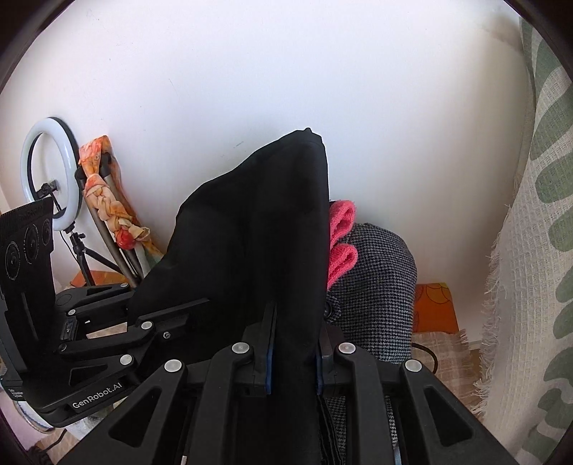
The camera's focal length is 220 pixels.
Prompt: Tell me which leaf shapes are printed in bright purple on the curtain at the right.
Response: The leaf shapes on the curtain are grey-green, not purple.

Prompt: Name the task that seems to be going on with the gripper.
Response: Picking up or folding a black garment

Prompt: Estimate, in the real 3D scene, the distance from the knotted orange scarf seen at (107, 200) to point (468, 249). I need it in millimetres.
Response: ~479 mm.

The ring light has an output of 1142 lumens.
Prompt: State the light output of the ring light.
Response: 1142 lumens

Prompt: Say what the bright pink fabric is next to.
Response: The bright pink fabric is next to the black cloth held up in front of the white wall.

